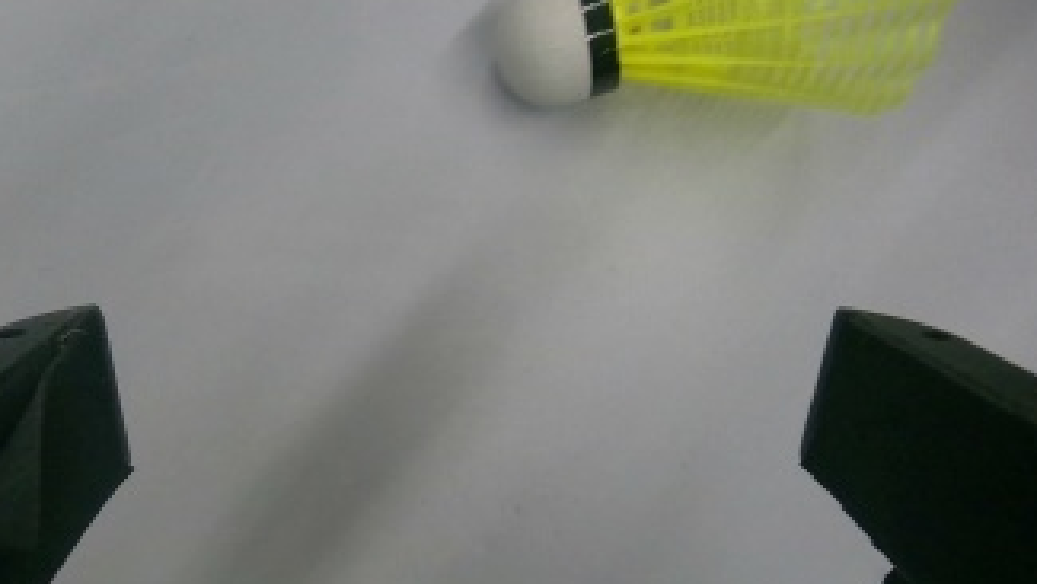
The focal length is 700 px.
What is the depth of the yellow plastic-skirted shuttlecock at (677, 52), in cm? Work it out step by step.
Real size: about 8.6 cm
Endpoints: (499, 52), (933, 52)
Size in the image = 933 - 499 = 434 px
Depth = focal length * real size / size in the image = 700 * 8.6 / 434 = 13.9 cm
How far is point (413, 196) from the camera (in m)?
0.16
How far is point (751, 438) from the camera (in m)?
0.18
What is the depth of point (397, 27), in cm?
16.1
